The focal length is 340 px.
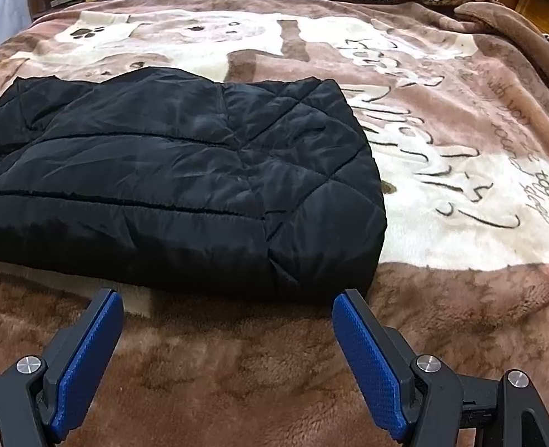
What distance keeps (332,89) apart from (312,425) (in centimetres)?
34.3

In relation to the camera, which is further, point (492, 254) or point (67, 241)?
point (492, 254)

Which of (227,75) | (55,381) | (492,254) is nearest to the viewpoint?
(55,381)

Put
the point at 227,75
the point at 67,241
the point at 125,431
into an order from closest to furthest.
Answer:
the point at 125,431 → the point at 67,241 → the point at 227,75

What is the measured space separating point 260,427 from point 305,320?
3.90 inches

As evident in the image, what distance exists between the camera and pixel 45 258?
252mm

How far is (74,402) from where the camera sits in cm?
6.2

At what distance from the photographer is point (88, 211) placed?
0.795 feet

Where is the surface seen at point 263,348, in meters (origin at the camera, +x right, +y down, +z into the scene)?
(-0.007, 0.102, 0.268)

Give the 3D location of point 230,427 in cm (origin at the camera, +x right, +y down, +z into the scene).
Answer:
(-2.7, 15.2, 22.1)

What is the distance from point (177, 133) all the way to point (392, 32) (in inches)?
35.56

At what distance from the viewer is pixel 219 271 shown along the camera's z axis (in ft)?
0.82

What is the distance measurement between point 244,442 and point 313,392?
0.218 feet

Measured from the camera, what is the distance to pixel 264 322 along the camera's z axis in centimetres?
28.2

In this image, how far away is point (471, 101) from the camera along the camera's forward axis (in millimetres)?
568

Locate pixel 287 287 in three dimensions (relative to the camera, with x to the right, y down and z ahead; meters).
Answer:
(0.011, 0.051, 0.269)

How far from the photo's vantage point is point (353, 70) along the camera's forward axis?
0.63m

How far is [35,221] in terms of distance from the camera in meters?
0.24

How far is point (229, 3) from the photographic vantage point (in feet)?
3.40

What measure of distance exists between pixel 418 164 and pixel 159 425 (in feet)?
1.44

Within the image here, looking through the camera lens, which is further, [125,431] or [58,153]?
[58,153]

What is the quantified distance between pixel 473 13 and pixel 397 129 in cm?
62.6

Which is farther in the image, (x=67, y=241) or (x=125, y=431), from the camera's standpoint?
(x=67, y=241)
